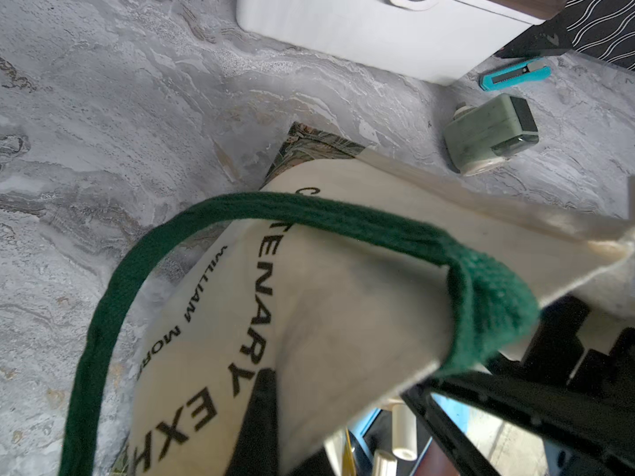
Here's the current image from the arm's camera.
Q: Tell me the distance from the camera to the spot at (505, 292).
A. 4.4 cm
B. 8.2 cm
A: B.
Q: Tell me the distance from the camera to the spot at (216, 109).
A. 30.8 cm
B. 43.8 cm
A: A.
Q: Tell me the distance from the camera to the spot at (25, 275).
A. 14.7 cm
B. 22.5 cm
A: B.
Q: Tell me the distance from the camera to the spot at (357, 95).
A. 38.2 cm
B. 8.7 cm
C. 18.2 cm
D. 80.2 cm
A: A.
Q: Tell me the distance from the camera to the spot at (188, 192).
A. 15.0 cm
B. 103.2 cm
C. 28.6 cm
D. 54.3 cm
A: C.
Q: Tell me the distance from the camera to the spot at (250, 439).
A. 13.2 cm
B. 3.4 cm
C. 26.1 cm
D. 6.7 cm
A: D.
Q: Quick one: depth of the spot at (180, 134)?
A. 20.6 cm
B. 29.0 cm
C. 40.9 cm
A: B.
